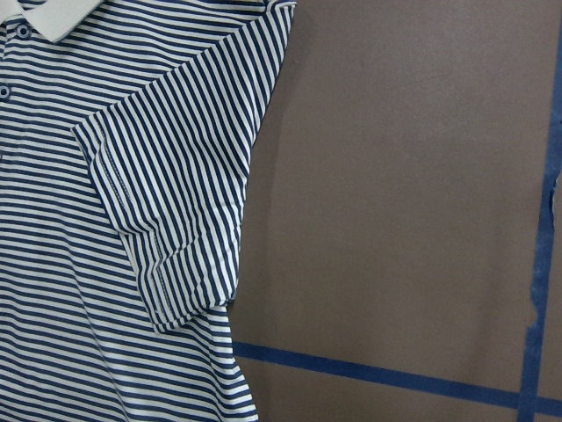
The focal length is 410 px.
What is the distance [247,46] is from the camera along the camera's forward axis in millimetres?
286

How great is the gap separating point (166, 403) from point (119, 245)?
0.111m

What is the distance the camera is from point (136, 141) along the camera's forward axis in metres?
0.294

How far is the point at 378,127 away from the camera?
275 mm

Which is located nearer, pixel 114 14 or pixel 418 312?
pixel 418 312

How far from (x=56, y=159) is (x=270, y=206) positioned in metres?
0.164

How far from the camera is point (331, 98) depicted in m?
0.282

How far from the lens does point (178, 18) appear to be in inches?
11.89

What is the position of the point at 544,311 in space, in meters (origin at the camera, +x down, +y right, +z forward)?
(0.063, 0.162, 0.250)

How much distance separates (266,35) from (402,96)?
10.4 centimetres

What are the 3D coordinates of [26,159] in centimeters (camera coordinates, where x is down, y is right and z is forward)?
(-3.8, -19.1, 30.4)

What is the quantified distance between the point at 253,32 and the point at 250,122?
6.6 centimetres

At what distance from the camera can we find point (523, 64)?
0.872 feet

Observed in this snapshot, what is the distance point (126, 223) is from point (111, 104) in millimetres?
93

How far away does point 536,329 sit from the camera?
250 millimetres

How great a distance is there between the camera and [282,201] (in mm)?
280

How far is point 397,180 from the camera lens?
0.270 metres

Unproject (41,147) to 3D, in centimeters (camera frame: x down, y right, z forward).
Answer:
(-4.7, -18.0, 30.4)

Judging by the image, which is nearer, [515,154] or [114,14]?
[515,154]

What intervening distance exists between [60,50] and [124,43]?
52mm

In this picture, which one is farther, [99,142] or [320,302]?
[99,142]
